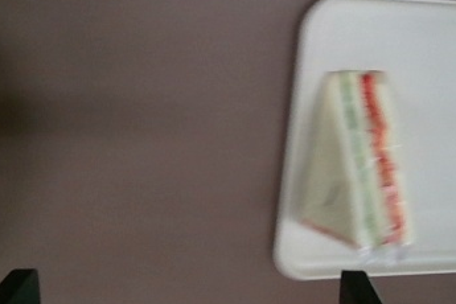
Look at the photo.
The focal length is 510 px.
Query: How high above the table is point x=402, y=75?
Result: about 0.0 cm
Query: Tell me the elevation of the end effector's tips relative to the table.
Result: about 25.9 cm
